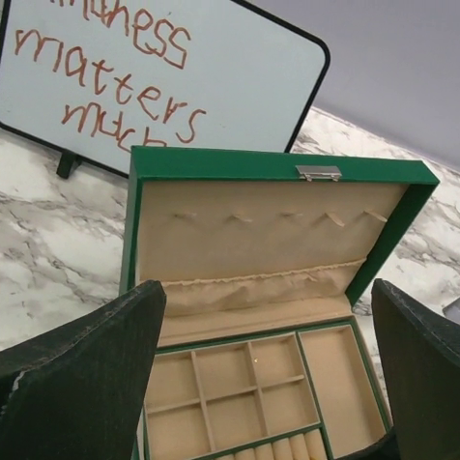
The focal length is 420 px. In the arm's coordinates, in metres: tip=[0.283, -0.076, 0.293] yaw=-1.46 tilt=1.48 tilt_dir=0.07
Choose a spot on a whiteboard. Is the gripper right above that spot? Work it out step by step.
Whiteboard: at (125, 72)
Where the gripper would land: (157, 417)
Offset right in the picture ≈ -0.093 m
Offset up in the picture ≈ 0.299 m
Picture right, in the arm's axes = (cos(yaw), sin(yaw)) = (cos(-1.46), sin(-1.46)) = (0.111, -0.994)
Picture up, in the arm's axes = (-sin(yaw), cos(yaw)) = (0.994, 0.111)
Move = offset right · picture right + offset up · picture up = -0.093 · (0.111, -0.994) + 0.299 · (0.994, 0.111) = (0.287, 0.126) m
Target = tip + move = (0.283, -0.076) + (0.287, 0.126) = (0.570, 0.050) m
Distance to move = √(0.287² + 0.126²) = 0.313 m
Lined up (within 0.02 m)? 0.313 ≥ 0.02, so no
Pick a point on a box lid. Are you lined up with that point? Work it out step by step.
Box lid: at (261, 229)
Where the gripper would land: (157, 417)
Offset right in the picture ≈ 0.039 m
Offset up in the picture ≈ 0.117 m
Picture right, in the arm's axes = (cos(yaw), sin(yaw)) = (cos(-1.46), sin(-1.46)) = (0.111, -0.994)
Picture up, in the arm's axes = (-sin(yaw), cos(yaw)) = (0.994, 0.111)
Move = offset right · picture right + offset up · picture up = 0.039 · (0.111, -0.994) + 0.117 · (0.994, 0.111) = (0.121, -0.026) m
Target = tip + move = (0.283, -0.076) + (0.121, -0.026) = (0.404, -0.102) m
Distance to move = √(0.121² + (-0.026)²) = 0.124 m
Lined up (within 0.02 m)? 0.124 ≥ 0.02, so no
